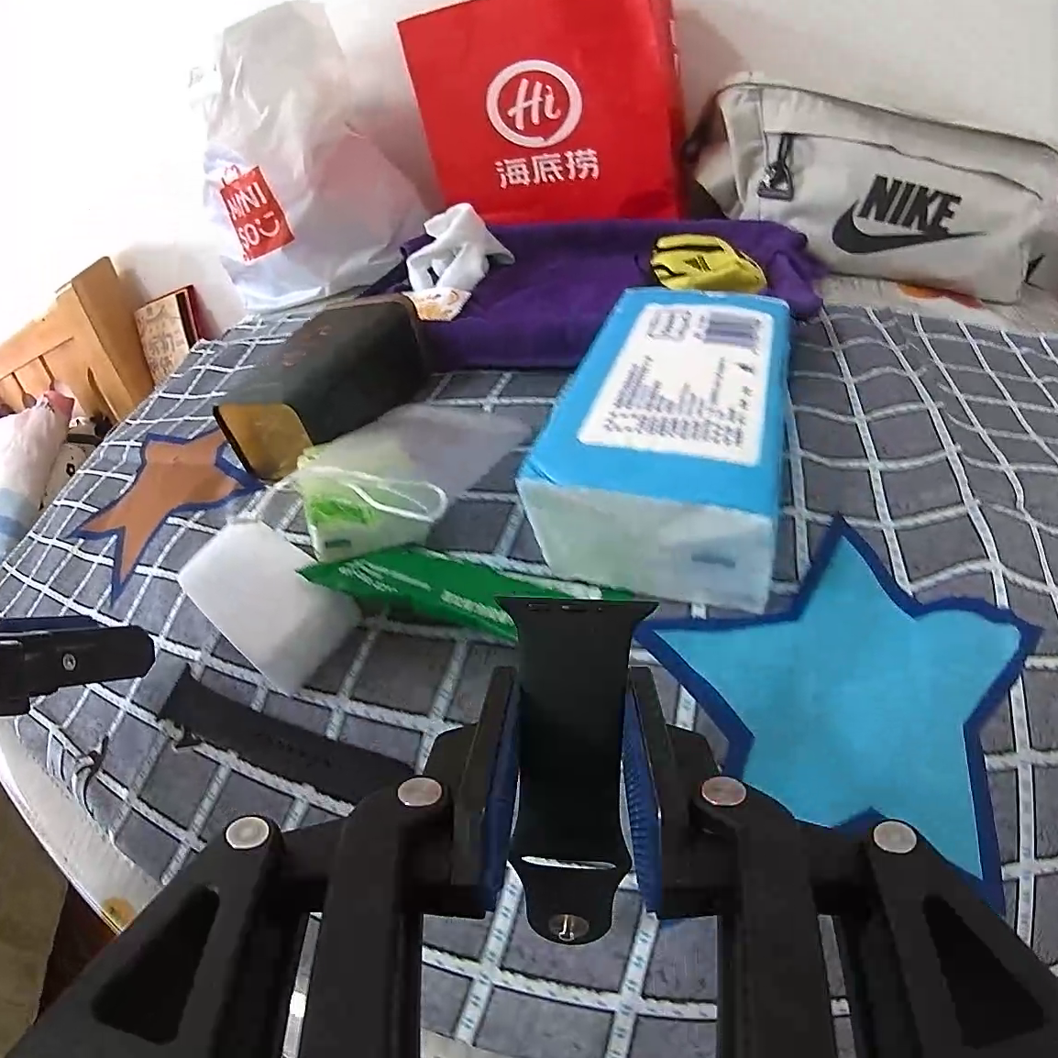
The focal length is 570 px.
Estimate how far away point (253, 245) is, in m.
0.44
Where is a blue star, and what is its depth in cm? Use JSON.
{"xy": [862, 692], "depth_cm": 17.1}
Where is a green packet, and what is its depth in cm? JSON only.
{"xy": [445, 589], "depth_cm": 20.9}
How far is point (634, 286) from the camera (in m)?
0.41
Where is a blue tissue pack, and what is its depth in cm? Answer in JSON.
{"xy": [648, 485], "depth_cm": 18.0}
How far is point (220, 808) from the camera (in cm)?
17.2
